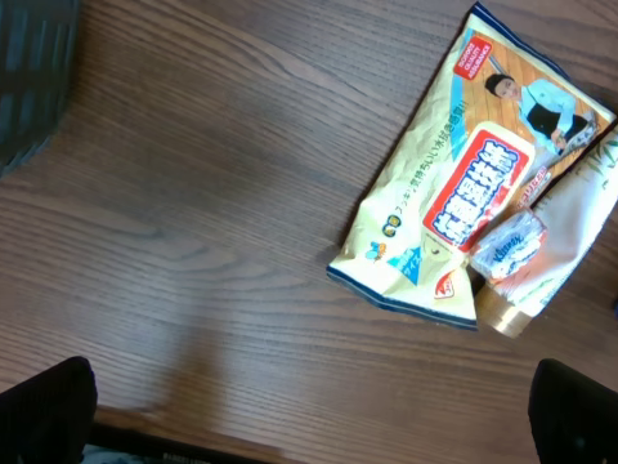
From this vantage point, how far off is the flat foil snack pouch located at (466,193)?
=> The camera sees the flat foil snack pouch located at (466,193) at a depth of 13.2 inches.
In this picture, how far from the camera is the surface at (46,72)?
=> The camera is separated from the surface at (46,72) by 9.6 inches.
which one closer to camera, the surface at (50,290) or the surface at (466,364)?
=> Out of the surface at (50,290) and the surface at (466,364), closest to the camera is the surface at (50,290).
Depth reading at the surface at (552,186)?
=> The depth of the surface at (552,186) is 13.6 inches.
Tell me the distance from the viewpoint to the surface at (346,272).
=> The camera is separated from the surface at (346,272) by 13.5 inches.
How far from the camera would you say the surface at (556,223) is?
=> The surface at (556,223) has a depth from the camera of 13.3 inches.
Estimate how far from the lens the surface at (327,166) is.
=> The surface at (327,166) has a depth from the camera of 13.2 inches.
